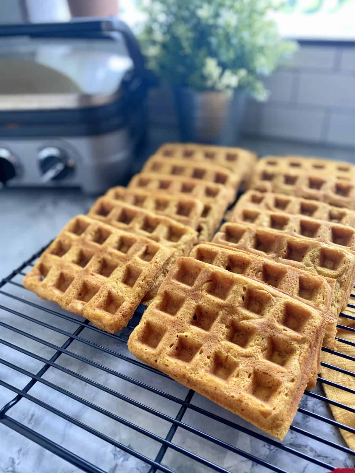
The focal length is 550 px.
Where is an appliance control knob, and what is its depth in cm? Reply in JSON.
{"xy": [54, 163], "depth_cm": 68.7}
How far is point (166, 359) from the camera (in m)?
0.489
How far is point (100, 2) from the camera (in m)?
0.756
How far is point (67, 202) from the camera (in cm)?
74.1
